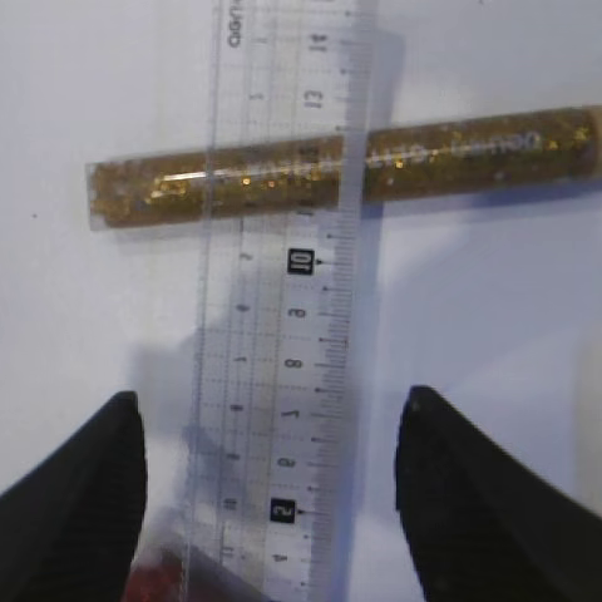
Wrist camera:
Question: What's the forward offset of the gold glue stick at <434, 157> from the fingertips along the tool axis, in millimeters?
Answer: Looks like 14 millimeters.

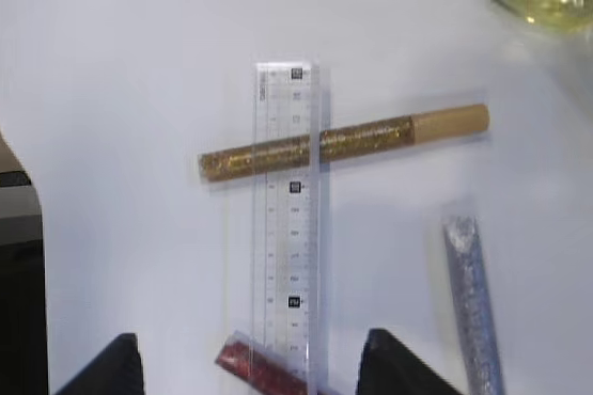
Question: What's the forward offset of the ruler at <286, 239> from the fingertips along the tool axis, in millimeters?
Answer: Looks like 122 millimeters.

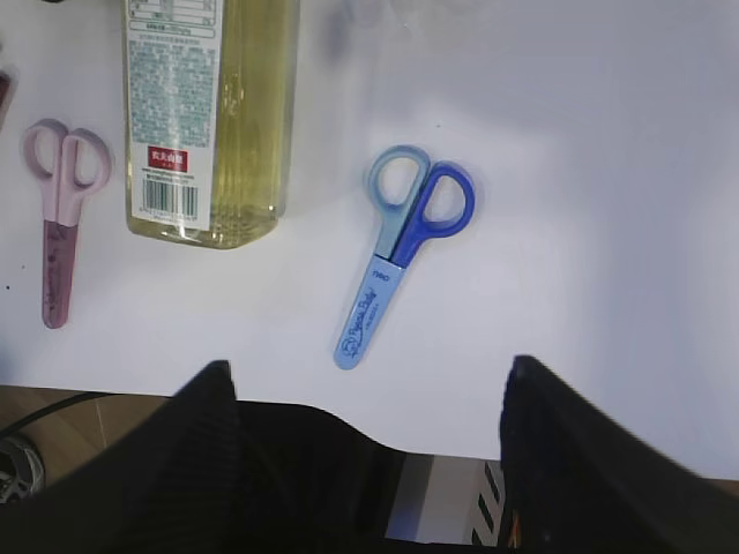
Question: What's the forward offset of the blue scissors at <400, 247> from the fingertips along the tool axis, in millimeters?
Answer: Looks like 156 millimeters.

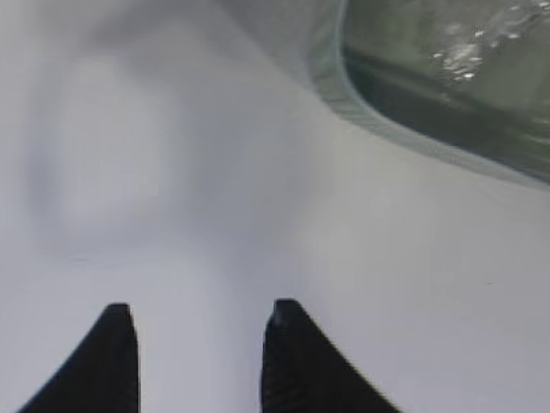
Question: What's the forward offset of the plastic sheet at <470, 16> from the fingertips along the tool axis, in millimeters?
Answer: Looks like 213 millimeters.

